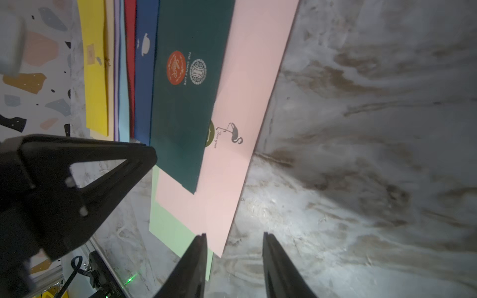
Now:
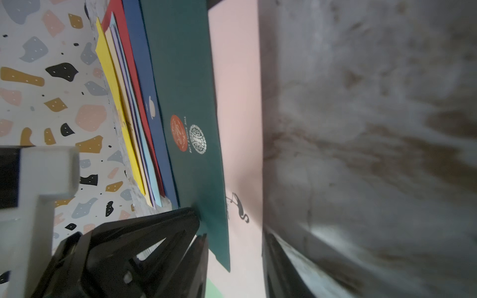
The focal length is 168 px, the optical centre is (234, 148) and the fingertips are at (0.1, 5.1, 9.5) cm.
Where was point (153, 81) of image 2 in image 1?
[156, 19]
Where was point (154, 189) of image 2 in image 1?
[122, 129]
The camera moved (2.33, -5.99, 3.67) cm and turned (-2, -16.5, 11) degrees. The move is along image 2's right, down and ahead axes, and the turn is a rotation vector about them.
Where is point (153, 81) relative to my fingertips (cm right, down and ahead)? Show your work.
Match in image 1: (156, 19)
Lens distortion: small, but non-square pixels can throw off triangulation
Estimated depth ≈ 15.6 cm
Right of the camera ≈ -7.6 cm
Down from the camera ≈ -5.8 cm
From the fingertips = (right, down, depth) - fingertips = (-7.6, -5.8, 15.6) - (0.1, 5.1, 9.5) = (-7.7, -10.9, 6.1) cm
If I closed now, would that point be between the fingertips? no
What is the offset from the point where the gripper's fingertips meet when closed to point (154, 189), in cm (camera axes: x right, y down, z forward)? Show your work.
Match in image 1: (122, 129)
Lens distortion: small, but non-square pixels can throw off triangulation
Estimated depth ≈ 22.0 cm
Right of the camera ≈ -10.6 cm
Down from the camera ≈ 5.1 cm
From the fingertips = (right, down, depth) - fingertips = (-10.6, 5.1, 22.0) - (0.1, 5.1, 9.5) = (-10.7, 0.0, 12.5) cm
If I closed now, would that point be between the fingertips? no
